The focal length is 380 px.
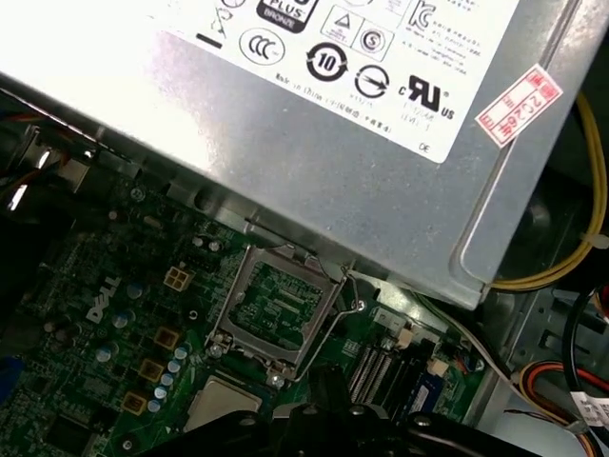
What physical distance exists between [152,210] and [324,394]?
135 mm

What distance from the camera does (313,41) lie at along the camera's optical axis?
0.06 metres

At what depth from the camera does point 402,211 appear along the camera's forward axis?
0.06 meters

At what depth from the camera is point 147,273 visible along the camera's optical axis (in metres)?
0.20

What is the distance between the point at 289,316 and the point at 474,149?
0.510ft

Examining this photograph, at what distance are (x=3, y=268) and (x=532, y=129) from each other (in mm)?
170

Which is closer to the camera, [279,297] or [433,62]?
[433,62]

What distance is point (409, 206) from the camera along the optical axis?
63mm

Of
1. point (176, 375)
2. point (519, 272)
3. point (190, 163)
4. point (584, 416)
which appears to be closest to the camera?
point (190, 163)

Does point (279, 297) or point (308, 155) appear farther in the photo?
point (279, 297)

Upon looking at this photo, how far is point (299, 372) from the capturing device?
199 mm

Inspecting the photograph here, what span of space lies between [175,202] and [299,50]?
157 millimetres

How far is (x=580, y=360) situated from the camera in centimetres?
21.3

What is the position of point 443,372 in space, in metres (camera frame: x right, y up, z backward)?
(0.075, -0.076, -0.203)

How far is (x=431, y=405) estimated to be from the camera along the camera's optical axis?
0.603 feet

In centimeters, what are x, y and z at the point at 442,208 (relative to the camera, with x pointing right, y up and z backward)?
(2.3, 0.4, -6.3)

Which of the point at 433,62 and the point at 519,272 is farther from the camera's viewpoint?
the point at 519,272

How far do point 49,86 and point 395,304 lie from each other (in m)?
0.19

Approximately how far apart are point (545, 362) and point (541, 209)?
0.09 m

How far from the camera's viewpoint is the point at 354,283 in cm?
19.9

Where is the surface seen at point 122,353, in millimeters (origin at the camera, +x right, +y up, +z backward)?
(-97, -64, -199)

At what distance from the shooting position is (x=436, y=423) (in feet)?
0.32

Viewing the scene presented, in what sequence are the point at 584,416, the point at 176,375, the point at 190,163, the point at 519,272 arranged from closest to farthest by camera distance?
the point at 190,163, the point at 584,416, the point at 176,375, the point at 519,272
